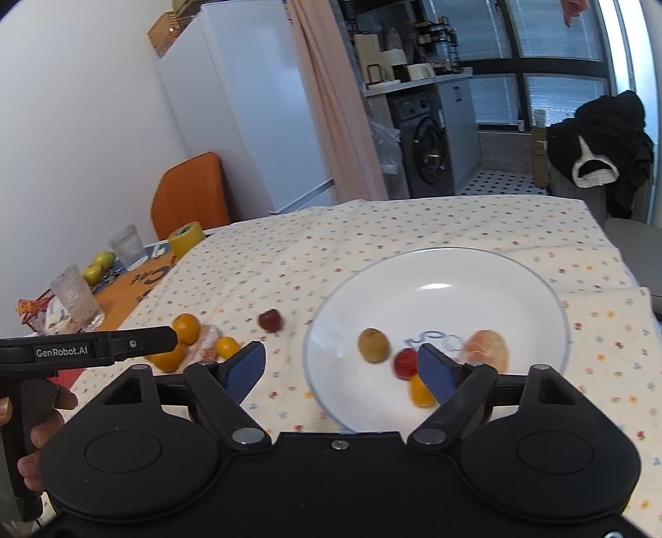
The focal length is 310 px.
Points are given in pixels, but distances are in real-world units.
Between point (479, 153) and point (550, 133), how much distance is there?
1705 mm

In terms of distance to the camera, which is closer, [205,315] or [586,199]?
[205,315]

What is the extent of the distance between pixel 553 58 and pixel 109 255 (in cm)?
296.9

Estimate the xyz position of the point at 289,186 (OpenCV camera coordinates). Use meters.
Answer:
(-0.193, -0.335, 1.132)

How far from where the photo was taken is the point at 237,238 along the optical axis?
1.924 ft

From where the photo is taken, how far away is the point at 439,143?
1836 millimetres

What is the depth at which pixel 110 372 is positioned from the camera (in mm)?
335

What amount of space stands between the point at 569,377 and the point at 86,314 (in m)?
0.723

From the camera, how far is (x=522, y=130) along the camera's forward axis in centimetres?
205.5

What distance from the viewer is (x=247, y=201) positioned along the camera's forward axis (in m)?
1.157

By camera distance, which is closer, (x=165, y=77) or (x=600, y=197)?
(x=600, y=197)

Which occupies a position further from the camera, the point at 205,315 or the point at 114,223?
the point at 114,223

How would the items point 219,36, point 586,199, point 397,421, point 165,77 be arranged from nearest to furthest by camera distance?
1. point 397,421
2. point 219,36
3. point 586,199
4. point 165,77

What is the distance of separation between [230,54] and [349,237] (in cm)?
88.1

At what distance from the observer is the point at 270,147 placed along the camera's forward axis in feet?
3.391

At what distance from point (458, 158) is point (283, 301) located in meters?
2.180

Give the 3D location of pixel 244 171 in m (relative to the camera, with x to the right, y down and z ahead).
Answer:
(-0.357, -0.385, 1.067)

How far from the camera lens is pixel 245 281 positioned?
0.432 metres

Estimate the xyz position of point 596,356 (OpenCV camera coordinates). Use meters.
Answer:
(0.209, 0.067, 0.180)

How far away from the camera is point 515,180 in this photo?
2.165m

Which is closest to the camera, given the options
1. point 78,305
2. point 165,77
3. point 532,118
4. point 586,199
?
point 78,305

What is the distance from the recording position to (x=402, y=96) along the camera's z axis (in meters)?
1.492

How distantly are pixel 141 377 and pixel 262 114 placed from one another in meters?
1.105
